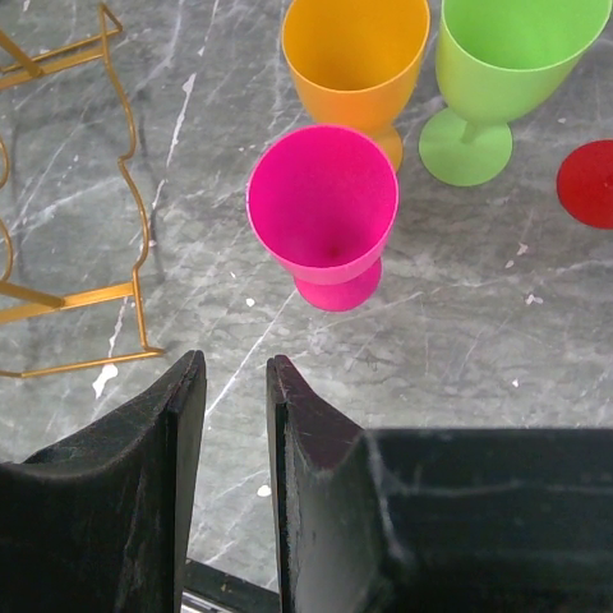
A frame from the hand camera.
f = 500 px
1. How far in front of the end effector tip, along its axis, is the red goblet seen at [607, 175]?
247 mm
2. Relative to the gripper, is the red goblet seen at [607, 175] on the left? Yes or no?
no
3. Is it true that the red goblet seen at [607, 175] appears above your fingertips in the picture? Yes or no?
yes
